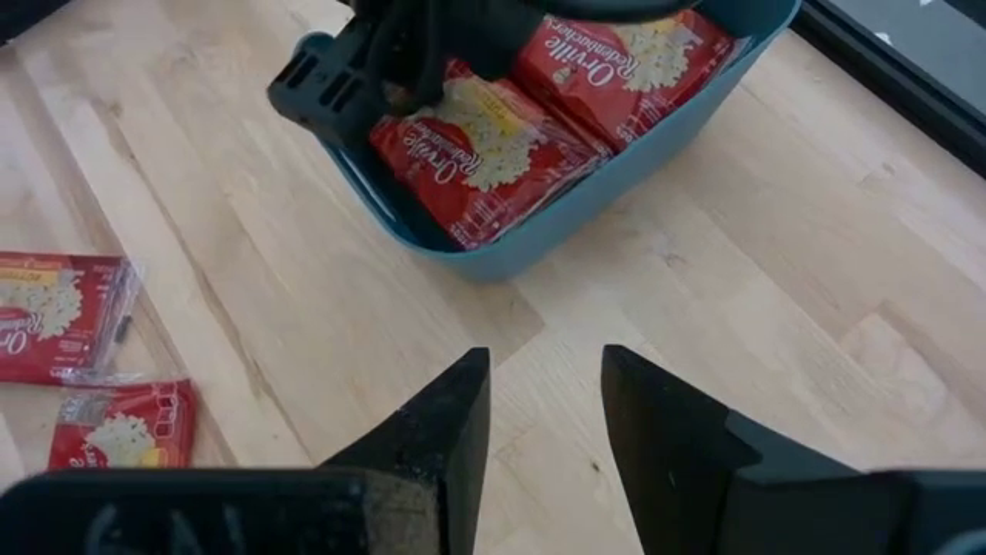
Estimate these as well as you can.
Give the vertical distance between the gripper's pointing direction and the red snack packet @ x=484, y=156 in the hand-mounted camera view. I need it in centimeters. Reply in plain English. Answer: From the hand camera's perspective, the red snack packet @ x=484, y=156 is offset from the gripper centerline by 1.7 centimetres up.
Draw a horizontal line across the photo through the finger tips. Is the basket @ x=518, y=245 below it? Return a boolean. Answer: False.
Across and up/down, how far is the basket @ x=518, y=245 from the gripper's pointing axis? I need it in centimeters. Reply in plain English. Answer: Aligning the claw with the basket @ x=518, y=245 in the gripper's own frame takes 0.3 centimetres to the right and 2.8 centimetres down.
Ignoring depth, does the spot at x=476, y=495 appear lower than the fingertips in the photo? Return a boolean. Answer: True.
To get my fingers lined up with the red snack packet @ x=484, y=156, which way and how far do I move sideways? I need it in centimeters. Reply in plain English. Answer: With respect to the gripper tips, the lateral displacement of the red snack packet @ x=484, y=156 is 1.7 centimetres to the left.
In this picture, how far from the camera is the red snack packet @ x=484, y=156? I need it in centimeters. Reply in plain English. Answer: Relative to the camera, the red snack packet @ x=484, y=156 sits at a depth of 32.3 centimetres.
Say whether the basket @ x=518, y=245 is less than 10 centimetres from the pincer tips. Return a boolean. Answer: false
